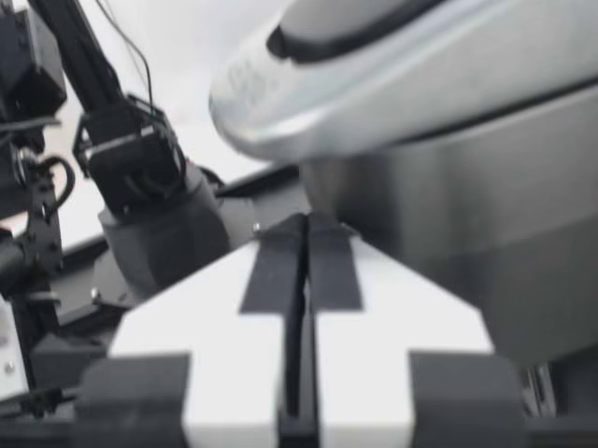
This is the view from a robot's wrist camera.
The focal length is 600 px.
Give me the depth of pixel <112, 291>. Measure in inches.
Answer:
Roughly 25.6 in.
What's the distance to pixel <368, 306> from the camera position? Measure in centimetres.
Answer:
It's roughly 7.4 cm from the lens.
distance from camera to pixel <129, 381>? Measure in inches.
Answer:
2.4 in, roughly.
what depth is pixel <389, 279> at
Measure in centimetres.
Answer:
Somewhere near 8.2 cm.
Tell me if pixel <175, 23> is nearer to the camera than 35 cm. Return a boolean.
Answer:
false
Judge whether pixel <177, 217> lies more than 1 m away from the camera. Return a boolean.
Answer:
false
